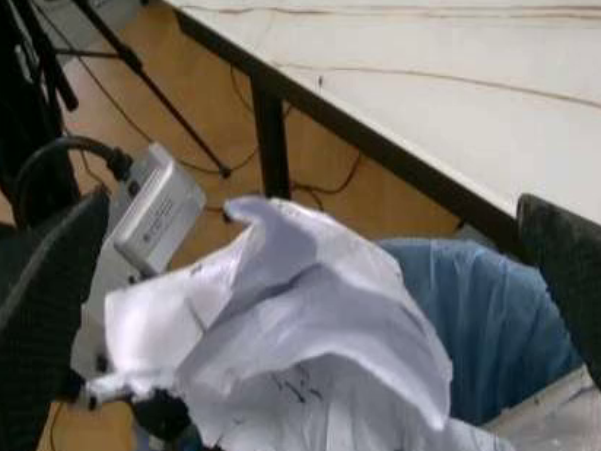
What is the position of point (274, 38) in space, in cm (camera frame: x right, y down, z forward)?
(-2.6, -14.0, 46.4)

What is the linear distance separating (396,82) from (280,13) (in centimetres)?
17.3

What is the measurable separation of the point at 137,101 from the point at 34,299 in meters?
2.078

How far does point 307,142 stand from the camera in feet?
5.331

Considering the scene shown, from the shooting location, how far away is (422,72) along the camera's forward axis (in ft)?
1.212

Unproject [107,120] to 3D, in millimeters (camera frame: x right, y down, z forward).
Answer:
(-834, -340, 1953)

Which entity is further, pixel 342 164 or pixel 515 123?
pixel 342 164

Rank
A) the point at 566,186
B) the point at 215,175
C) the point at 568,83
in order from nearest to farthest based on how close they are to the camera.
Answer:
1. the point at 566,186
2. the point at 568,83
3. the point at 215,175

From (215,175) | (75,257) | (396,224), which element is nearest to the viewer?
(75,257)

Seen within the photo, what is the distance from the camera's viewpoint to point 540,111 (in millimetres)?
313

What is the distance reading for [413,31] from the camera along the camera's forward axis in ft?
1.324

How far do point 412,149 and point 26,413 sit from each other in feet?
0.931

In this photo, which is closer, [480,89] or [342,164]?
[480,89]

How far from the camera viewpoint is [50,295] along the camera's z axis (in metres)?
0.086

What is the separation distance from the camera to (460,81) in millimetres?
352

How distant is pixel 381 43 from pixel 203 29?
242 mm

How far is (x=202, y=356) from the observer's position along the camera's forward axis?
157 mm

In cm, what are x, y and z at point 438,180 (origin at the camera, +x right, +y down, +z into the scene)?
(8.9, -2.3, 31.6)

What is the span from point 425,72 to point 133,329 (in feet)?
0.933

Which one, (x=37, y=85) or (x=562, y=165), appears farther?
(x=37, y=85)

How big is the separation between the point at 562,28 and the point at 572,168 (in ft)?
0.378

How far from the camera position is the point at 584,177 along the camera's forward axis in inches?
10.88

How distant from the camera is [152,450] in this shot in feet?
0.790
